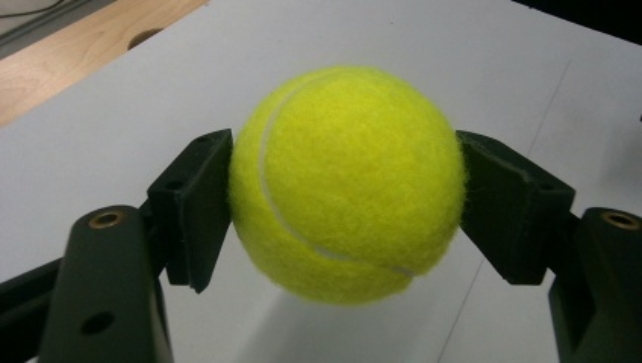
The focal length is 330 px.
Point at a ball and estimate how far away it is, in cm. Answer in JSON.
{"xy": [345, 182], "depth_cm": 8.3}
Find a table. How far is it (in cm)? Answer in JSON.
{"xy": [424, 46], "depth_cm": 28.7}
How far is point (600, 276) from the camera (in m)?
0.060
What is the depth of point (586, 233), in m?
0.069
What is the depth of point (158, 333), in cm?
5.1
